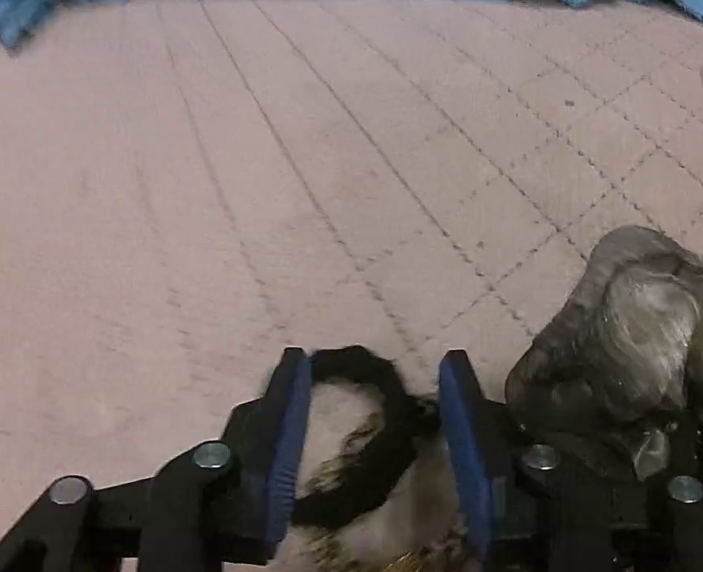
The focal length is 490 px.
What is the direct line distance between the point at (403, 412) and the point at (439, 281) in cm? Round it.

5 cm.

What is the direct line distance between the point at (370, 344) and the point at (150, 509) in cm? Round it.

10 cm.

What is the direct line distance between the point at (256, 546) and the point at (253, 160) in cm? Round it.

17 cm.

